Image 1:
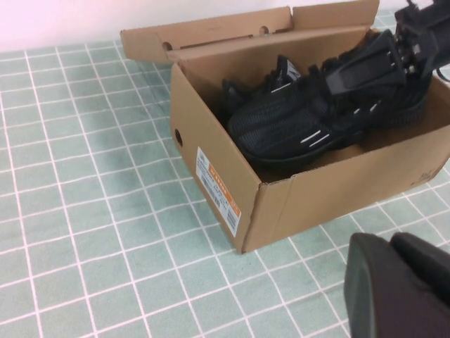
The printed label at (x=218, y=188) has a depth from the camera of 47.8 cm.
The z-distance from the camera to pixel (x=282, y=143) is 48.0 cm.
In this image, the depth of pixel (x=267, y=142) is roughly 48.1 cm.
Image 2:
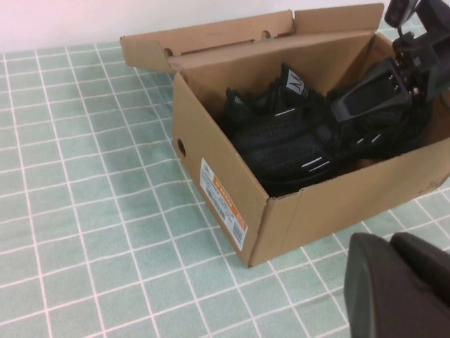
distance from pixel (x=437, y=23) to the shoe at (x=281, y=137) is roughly 19.6 cm
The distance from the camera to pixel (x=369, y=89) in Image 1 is 44.5 cm.
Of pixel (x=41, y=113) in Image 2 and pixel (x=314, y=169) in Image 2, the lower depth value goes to pixel (x=314, y=169) in Image 2.
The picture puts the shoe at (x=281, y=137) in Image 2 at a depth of 50.9 cm.
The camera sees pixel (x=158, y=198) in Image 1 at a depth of 52.3 cm.
